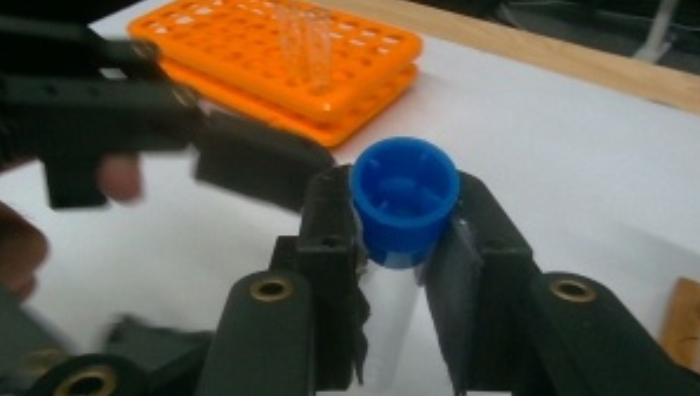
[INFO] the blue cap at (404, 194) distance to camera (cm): 9
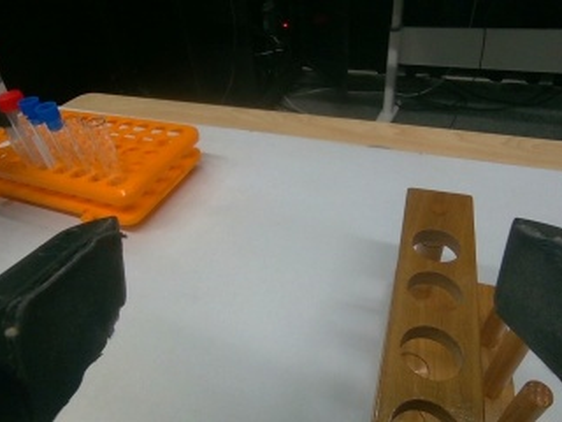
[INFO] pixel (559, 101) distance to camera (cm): 175
